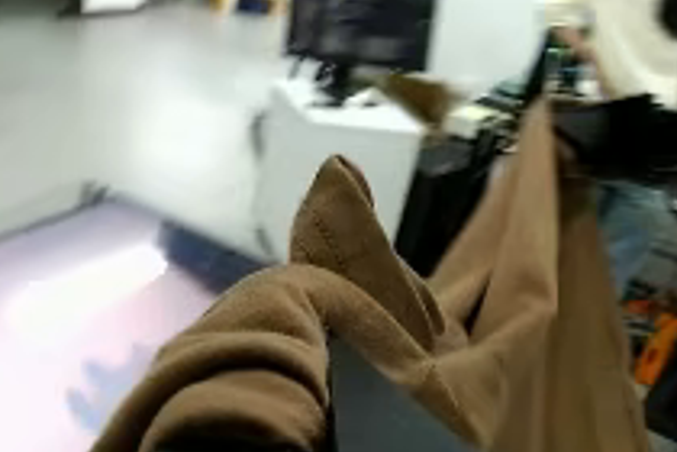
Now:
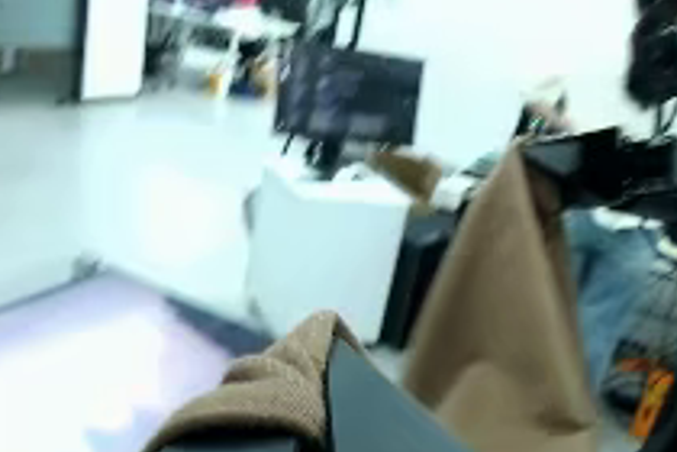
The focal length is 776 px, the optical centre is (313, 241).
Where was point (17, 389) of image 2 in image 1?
[22, 320]
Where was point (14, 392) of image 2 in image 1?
[19, 324]
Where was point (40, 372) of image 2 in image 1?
[45, 304]
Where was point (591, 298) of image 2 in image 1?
[604, 235]
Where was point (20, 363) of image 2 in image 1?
[25, 293]
